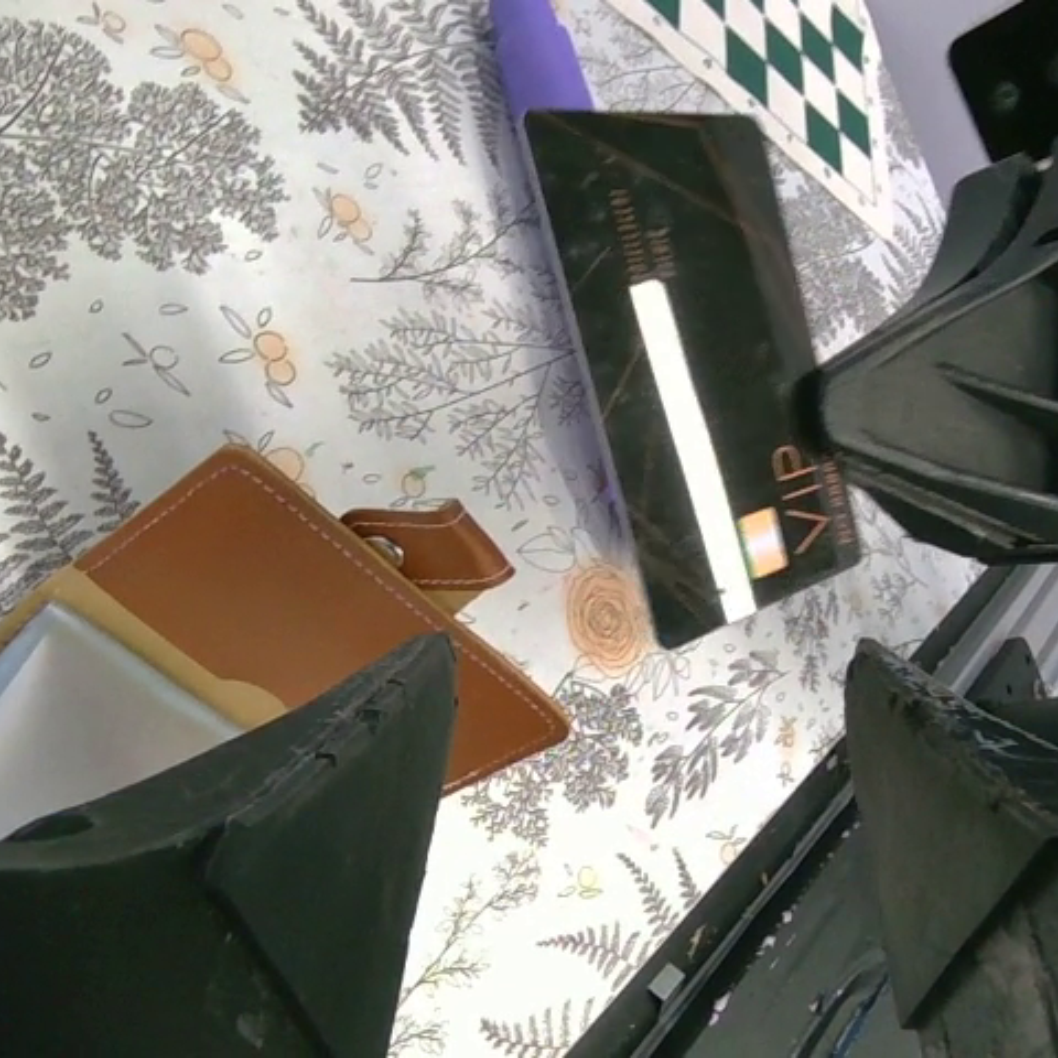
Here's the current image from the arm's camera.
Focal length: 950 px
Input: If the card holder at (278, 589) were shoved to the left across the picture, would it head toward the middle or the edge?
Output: the edge
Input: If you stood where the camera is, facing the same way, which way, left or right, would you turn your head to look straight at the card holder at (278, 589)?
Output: left
